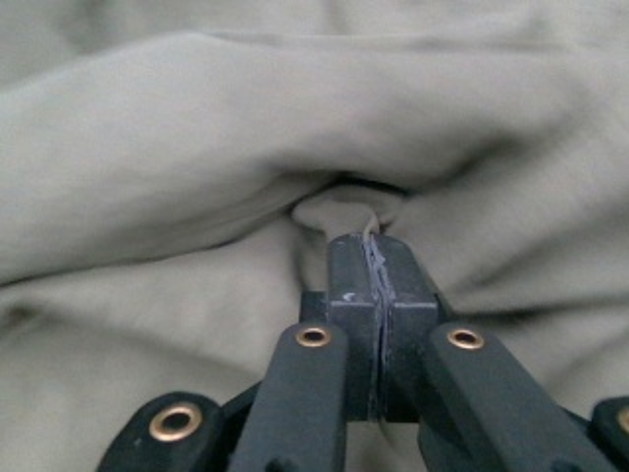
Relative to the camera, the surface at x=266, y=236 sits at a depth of 13.2 centimetres.
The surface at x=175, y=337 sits 10.7 centimetres from the camera.
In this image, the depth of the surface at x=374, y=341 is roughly 7.9 centimetres.
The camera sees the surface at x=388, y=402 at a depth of 8.0 centimetres.
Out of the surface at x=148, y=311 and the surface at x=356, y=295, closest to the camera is the surface at x=356, y=295.
